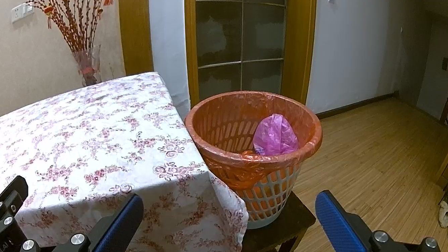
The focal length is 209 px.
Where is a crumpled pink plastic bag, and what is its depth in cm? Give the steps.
Pixel: (275, 135)
Edge pixels: (253, 147), (292, 127)
Size in pixels = sqrt((292 - 253)^2 + (147 - 127)^2) = 44 px
True size: about 11.4 cm
Distance from the camera = focal length * true size / size in pixels = 209 * 11.4 / 44 = 54.1 cm
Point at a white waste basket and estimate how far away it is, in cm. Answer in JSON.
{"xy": [266, 189], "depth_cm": 38.0}
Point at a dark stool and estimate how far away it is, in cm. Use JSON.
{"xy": [278, 231], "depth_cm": 49.7}
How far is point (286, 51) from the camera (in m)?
1.722
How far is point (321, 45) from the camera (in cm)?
157.0
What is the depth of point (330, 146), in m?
1.622
